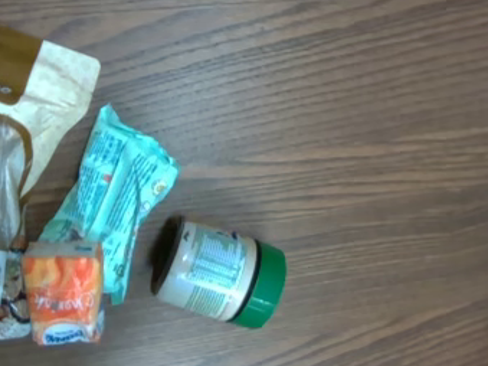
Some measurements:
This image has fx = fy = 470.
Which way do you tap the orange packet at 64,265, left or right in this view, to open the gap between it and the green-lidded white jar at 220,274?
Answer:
Left
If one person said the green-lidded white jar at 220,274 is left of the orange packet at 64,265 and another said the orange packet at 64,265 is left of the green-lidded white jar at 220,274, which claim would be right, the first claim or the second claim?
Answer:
The second claim
